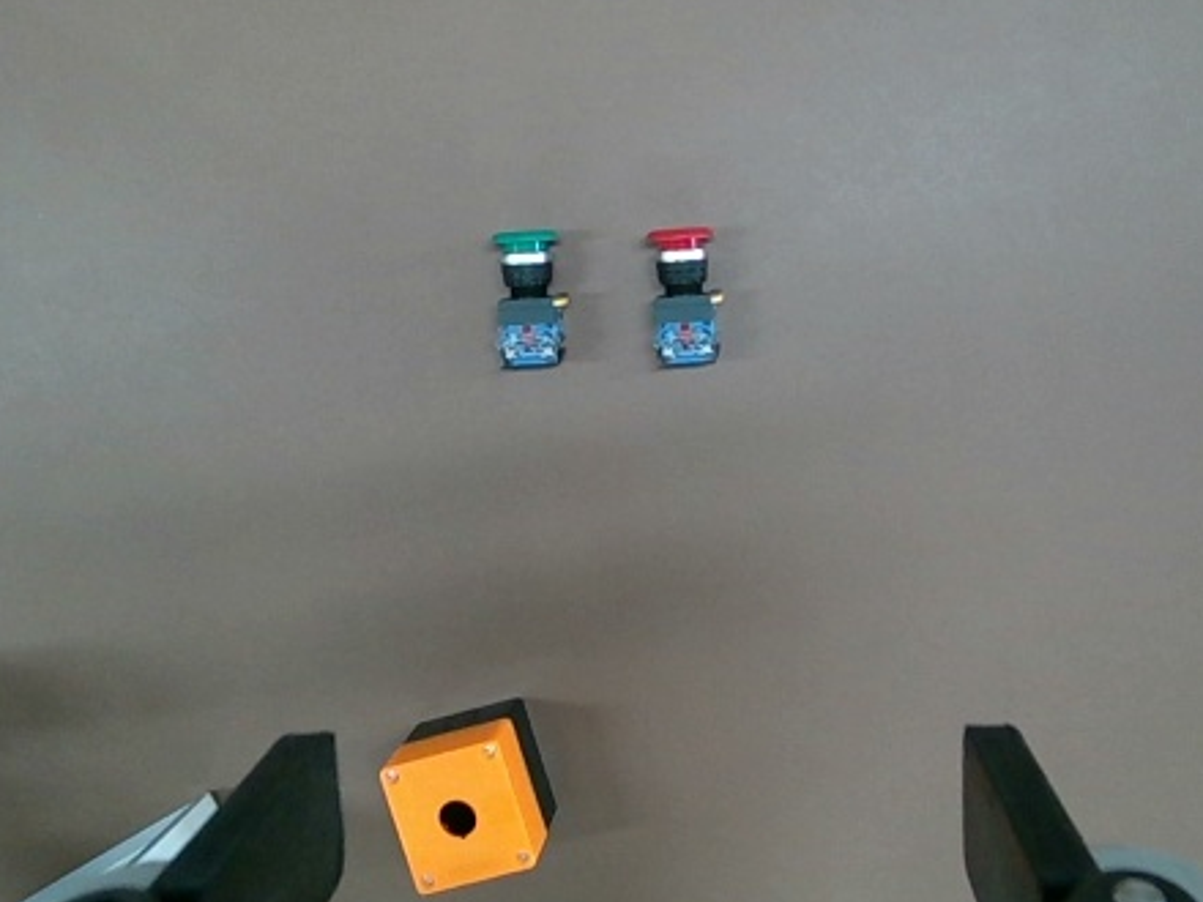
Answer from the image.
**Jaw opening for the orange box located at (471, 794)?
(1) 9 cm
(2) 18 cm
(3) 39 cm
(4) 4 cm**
1

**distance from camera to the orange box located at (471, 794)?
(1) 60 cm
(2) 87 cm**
1

